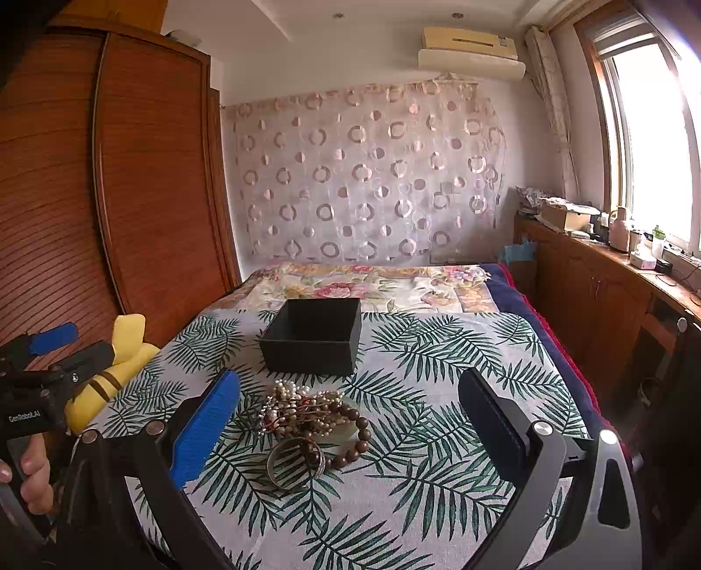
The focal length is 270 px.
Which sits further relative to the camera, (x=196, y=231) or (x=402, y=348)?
(x=196, y=231)

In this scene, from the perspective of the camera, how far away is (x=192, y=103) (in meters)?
0.937

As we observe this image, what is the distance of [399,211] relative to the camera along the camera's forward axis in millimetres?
2062

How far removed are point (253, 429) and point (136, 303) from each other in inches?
35.05

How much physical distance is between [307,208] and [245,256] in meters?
0.768

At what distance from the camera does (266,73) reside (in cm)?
168.9

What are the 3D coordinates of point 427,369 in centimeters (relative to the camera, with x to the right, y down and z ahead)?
(10.7, 10.1, 34.9)

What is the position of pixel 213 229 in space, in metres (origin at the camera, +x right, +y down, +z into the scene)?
(-0.737, -0.357, 1.303)

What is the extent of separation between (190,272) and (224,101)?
1.841 metres

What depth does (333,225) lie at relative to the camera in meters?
2.182

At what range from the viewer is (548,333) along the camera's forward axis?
2.662ft

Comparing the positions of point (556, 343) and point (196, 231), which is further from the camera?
point (196, 231)

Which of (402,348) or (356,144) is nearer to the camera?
(402,348)

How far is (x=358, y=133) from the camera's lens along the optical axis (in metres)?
1.846

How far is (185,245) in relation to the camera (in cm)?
109.6

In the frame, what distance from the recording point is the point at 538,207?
5.153 ft

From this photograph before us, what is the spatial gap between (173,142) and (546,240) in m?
2.227
